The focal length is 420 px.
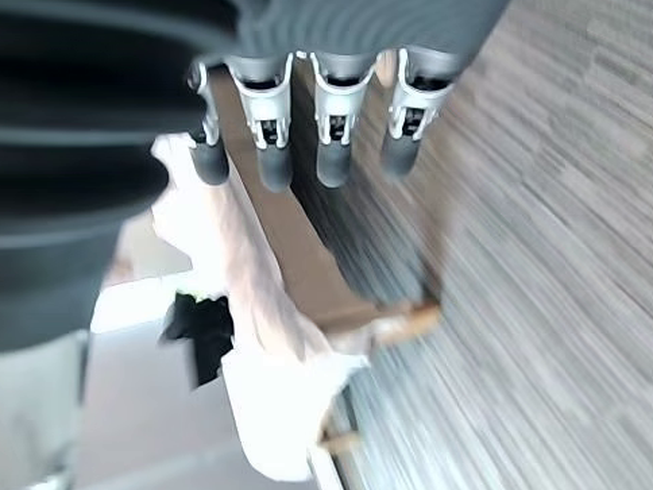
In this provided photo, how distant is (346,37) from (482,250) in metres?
0.948

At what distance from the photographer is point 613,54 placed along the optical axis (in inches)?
24.23

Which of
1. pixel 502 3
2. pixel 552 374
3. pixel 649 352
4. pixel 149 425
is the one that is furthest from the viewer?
pixel 149 425

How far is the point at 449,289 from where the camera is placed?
1131 millimetres

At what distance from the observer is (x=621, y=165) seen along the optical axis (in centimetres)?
64.5

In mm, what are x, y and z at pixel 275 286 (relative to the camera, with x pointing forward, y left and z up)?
(995, 121, -99)

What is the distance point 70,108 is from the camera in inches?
1.82

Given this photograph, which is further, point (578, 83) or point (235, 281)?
point (235, 281)

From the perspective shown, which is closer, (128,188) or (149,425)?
(128,188)

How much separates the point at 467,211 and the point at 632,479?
0.553 metres

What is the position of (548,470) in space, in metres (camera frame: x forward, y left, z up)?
(0.942, -0.460, -0.472)

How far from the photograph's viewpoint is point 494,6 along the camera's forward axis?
0.093 metres

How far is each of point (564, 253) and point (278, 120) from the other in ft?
2.446

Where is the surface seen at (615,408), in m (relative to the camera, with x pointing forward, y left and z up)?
(0.750, -0.472, -0.269)

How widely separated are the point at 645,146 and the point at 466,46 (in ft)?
2.105

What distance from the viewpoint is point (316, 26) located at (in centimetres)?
8.1

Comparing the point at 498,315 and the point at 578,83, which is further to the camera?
the point at 498,315

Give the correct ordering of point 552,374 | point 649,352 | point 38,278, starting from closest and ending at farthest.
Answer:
point 38,278 → point 649,352 → point 552,374

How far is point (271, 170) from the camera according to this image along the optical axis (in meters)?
0.190

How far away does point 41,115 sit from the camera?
44 mm

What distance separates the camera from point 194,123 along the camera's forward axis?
0.226ft

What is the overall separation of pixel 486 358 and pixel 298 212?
1.881 feet

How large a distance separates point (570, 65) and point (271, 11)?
2.457ft
